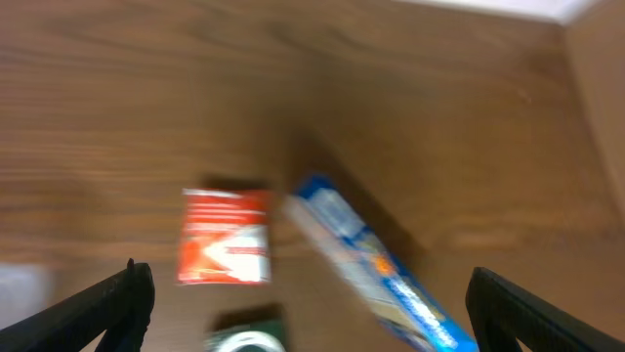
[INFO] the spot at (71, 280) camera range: 26.9 cm.
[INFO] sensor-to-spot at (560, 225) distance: 39.4 cm.
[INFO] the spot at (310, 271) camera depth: 31.3 cm.
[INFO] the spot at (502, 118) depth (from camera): 42.6 cm.
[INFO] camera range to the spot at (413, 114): 39.5 cm.
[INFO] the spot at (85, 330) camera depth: 6.8 cm.
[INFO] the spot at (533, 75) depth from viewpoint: 46.3 cm.
